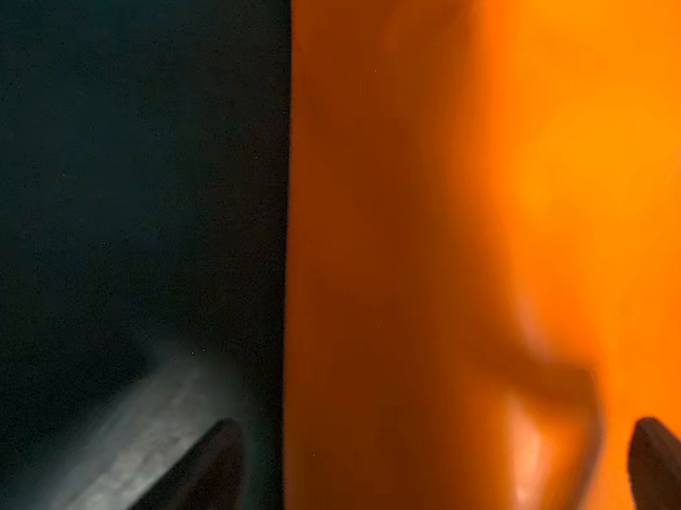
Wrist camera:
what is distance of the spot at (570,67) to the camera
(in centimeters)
Somewhere near 7.3cm.
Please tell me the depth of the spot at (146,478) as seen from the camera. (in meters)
I'd estimate 0.128m.
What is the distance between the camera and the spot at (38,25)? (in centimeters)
Roughly 10.3cm from the viewpoint.
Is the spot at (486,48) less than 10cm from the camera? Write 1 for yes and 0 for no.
1
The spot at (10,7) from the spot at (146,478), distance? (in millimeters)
Estimated: 99mm.
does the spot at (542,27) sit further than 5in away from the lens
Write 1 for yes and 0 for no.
0
